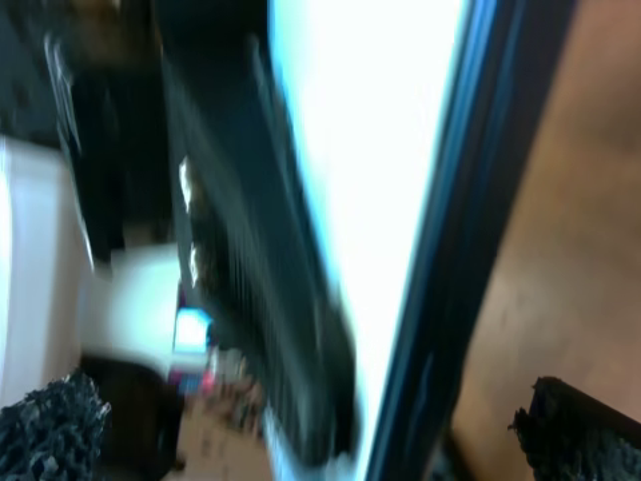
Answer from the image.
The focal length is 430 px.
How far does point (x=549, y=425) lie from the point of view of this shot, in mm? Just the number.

89

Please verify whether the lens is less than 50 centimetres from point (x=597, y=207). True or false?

True.

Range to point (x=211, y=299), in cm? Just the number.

9.4

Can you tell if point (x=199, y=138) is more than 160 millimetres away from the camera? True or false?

False.

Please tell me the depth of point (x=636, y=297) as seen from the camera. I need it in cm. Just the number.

31.8

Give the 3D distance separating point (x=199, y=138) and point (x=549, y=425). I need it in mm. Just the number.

91

